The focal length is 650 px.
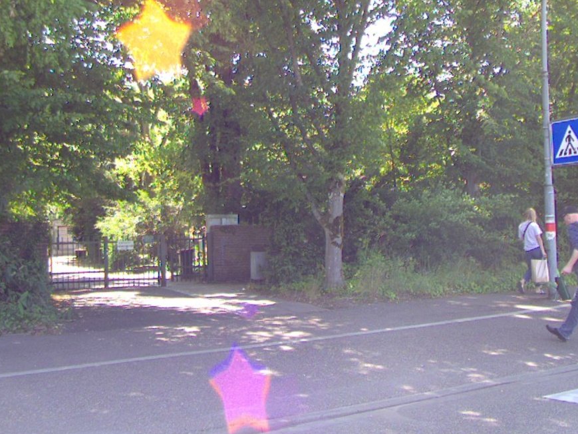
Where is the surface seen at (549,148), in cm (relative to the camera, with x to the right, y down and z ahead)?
(470, -120, 1246)

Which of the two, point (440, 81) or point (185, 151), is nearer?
point (440, 81)

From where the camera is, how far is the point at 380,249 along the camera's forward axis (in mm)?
15037

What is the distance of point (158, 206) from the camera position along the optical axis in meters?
27.4

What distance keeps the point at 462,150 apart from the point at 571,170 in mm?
5403

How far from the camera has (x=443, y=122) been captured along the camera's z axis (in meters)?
15.8

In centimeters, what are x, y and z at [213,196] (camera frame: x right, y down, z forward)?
(-254, -68, 2162)

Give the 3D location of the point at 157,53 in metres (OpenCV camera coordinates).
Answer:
(-2.10, -2.49, 10.18)

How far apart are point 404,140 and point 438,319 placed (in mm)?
12133

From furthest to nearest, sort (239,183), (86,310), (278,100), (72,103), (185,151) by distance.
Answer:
1. (185,151)
2. (239,183)
3. (278,100)
4. (86,310)
5. (72,103)

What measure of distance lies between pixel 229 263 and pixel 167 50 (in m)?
8.50

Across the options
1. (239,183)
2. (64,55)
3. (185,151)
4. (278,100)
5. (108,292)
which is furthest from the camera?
(185,151)

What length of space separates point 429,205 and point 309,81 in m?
3.48

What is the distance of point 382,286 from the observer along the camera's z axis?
12230 millimetres

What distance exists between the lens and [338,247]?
15.0 m

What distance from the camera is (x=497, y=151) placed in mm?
15289

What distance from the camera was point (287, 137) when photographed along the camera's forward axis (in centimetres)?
1325

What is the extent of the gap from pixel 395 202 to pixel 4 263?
326 inches

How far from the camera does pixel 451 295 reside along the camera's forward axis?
39.4ft

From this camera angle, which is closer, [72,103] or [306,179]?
[72,103]

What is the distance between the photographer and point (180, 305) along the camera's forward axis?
35.9 feet

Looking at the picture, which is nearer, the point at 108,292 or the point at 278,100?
the point at 108,292

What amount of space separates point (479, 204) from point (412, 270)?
195cm
